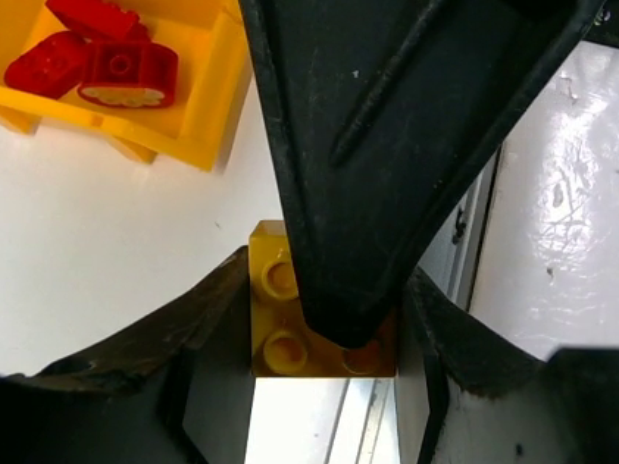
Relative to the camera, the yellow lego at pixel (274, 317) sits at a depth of 122 millimeters.
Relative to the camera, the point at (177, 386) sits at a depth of 76 millimeters.
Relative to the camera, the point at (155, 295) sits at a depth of 390 millimeters.
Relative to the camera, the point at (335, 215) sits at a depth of 109 millimeters.
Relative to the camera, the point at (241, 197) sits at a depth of 398 millimeters.
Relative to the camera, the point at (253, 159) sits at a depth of 402 millimeters.
